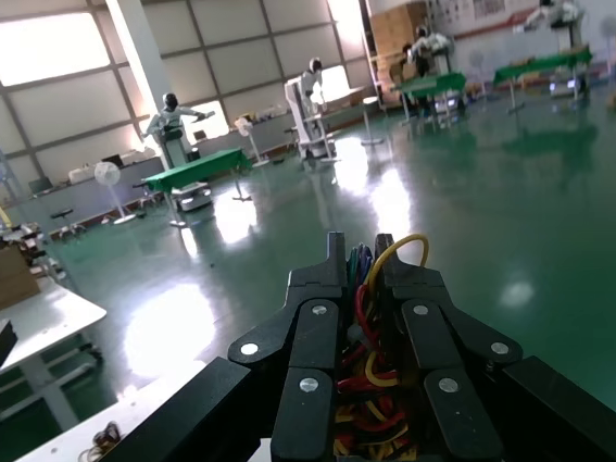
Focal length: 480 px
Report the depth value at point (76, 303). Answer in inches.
Estimated at 85.7 in.
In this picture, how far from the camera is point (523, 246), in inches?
Roughly 118.6 in from the viewpoint.
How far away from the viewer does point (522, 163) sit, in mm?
Around 4543 mm.
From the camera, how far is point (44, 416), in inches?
Point (44, 416) sits about 103.3 in away.
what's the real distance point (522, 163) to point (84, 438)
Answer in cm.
They're about 447.3 cm apart.
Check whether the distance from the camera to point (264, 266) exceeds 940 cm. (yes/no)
No.
